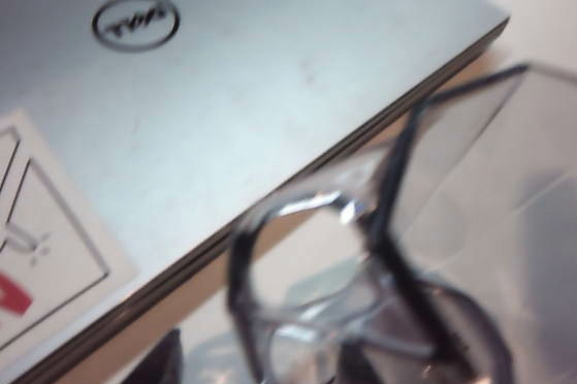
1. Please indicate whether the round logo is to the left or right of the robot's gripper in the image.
Left.
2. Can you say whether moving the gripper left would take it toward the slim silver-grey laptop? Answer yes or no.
Yes.
